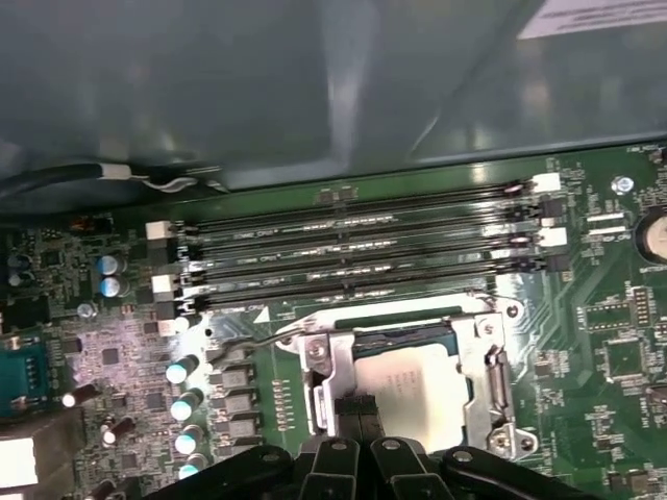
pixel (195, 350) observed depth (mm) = 173
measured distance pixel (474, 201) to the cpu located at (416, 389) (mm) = 79
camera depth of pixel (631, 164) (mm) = 171
